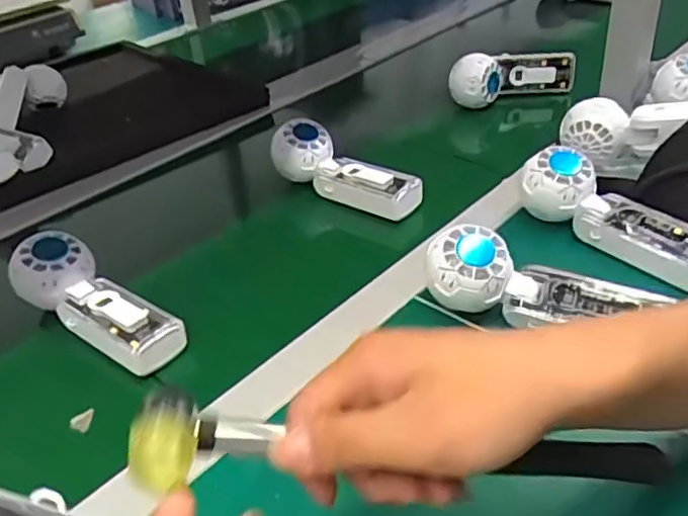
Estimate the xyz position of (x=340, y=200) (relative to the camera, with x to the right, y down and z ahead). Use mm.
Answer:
(-3, -56, 616)

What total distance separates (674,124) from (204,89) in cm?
59.0

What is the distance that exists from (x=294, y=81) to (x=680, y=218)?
759mm

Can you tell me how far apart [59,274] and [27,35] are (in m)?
0.713

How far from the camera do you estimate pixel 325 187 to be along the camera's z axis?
61.8 centimetres

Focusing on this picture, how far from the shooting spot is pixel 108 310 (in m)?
0.473

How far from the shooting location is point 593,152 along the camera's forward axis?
23.30 inches

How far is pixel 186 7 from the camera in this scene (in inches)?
44.76

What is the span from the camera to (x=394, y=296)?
1.628 ft

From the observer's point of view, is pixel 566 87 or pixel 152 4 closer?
pixel 566 87

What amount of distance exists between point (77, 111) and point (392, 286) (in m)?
0.586

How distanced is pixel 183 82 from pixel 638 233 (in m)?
0.656

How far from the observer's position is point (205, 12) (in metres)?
1.138

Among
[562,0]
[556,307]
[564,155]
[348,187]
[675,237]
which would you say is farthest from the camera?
[562,0]

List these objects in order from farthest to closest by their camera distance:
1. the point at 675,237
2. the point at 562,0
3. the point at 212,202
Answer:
1. the point at 562,0
2. the point at 212,202
3. the point at 675,237

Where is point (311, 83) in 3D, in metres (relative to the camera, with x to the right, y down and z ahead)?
(-0.058, -0.308, 1.106)

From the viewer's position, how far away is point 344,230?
640 mm

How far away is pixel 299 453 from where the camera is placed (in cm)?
24.5

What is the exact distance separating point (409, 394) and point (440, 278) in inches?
8.19

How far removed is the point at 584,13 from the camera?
1.107 m

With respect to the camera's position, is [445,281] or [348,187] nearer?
[445,281]

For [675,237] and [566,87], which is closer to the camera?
[675,237]

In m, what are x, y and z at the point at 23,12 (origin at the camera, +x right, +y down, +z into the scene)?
(-0.510, -0.391, 0.997)
